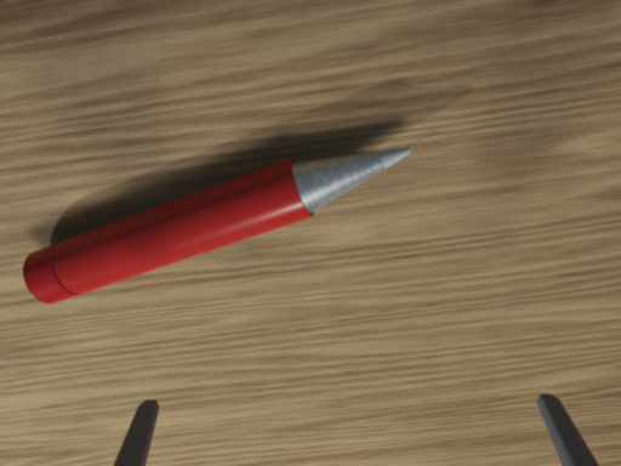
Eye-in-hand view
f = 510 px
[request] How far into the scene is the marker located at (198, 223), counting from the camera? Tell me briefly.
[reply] About 14.4 cm from the camera.
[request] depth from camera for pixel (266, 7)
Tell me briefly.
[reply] Depth: 12.4 cm.
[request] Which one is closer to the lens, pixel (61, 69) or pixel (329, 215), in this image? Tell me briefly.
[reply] Going with pixel (61, 69).
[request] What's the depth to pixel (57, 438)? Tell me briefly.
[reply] 24.4 cm from the camera.
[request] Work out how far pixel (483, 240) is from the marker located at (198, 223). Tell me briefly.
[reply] That's roughly 9.5 cm.
